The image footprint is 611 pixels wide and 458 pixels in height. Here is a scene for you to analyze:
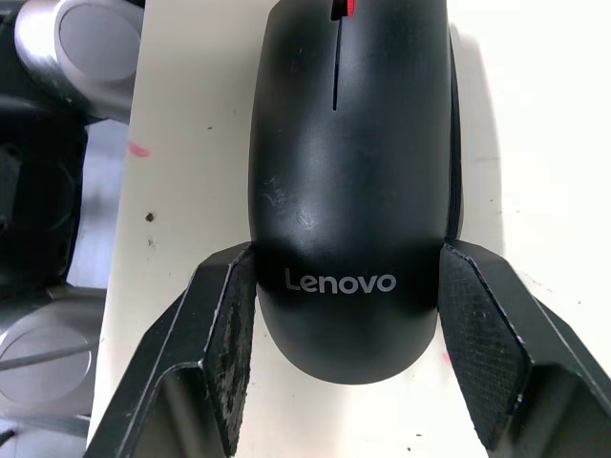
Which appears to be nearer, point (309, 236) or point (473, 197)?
point (309, 236)

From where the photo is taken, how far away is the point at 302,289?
8.9 centimetres

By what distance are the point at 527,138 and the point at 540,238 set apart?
3.3 cm

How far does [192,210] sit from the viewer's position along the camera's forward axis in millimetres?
136

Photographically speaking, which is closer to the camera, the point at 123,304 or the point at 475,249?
the point at 475,249

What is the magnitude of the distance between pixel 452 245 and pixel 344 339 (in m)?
0.034

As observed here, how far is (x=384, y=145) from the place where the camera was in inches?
3.49

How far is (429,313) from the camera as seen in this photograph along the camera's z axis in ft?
0.309

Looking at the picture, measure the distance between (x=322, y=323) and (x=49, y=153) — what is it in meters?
0.265

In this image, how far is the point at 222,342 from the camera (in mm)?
65

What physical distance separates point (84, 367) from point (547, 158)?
31.5 centimetres

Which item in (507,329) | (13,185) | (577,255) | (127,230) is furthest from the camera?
(13,185)

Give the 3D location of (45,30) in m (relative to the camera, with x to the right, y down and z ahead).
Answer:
(-0.174, -0.132, 0.245)

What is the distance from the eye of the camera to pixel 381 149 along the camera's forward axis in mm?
89

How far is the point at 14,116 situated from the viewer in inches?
9.43

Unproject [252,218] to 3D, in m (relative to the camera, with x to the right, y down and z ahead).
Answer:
(-0.014, -0.002, 0.100)

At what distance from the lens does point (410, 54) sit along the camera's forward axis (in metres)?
0.093

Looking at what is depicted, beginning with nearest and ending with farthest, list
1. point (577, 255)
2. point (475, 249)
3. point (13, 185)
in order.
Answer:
point (475, 249) → point (577, 255) → point (13, 185)

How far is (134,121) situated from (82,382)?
23.1 centimetres

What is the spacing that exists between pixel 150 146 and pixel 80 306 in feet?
0.653

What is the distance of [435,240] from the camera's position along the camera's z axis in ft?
0.299

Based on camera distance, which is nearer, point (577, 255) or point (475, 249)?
point (475, 249)

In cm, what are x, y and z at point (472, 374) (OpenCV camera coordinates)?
(3.3, 2.9, 7.2)
